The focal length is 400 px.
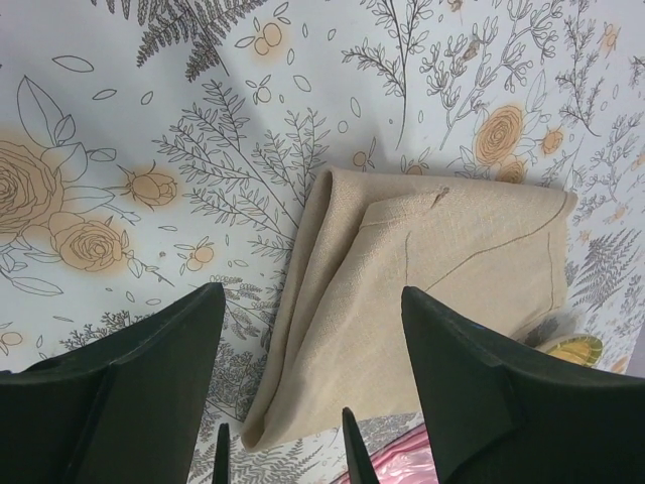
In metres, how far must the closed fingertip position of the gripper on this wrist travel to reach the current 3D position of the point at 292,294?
0.09

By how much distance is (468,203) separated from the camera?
0.24 m

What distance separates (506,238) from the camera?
287 mm

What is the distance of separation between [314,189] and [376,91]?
0.190 feet

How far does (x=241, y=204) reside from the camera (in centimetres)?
20.0

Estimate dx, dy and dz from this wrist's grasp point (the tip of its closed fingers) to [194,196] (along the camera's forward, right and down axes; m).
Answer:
(0.038, -0.056, -0.041)

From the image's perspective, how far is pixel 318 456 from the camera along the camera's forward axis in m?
0.38

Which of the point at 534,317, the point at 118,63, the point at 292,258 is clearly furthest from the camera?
the point at 534,317

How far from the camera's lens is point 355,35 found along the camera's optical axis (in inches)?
7.03

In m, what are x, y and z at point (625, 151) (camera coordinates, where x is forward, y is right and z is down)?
(0.324, 0.258, -0.078)

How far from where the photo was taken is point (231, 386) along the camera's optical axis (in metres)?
0.27

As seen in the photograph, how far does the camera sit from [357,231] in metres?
0.21

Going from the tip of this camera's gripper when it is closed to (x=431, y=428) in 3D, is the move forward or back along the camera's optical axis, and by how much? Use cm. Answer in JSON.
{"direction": "back", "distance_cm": 3.8}

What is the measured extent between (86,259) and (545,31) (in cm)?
27.3

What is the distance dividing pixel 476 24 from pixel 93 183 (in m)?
0.20

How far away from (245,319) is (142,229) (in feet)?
0.29

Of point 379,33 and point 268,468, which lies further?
point 268,468

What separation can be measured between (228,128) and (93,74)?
5.5 centimetres

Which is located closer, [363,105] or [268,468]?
[363,105]

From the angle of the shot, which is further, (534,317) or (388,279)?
(534,317)

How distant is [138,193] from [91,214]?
2.2cm

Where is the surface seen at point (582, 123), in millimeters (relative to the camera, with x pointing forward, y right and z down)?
(280, 192, -87)

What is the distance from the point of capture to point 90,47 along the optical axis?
141 millimetres

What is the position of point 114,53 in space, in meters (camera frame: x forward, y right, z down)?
(0.145, -0.074, -0.071)

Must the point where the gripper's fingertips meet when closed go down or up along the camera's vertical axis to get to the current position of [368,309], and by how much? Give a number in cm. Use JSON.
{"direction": "down", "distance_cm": 2.5}

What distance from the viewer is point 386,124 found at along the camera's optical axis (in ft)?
0.69

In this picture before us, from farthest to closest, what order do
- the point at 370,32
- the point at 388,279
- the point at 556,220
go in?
the point at 556,220 > the point at 388,279 > the point at 370,32
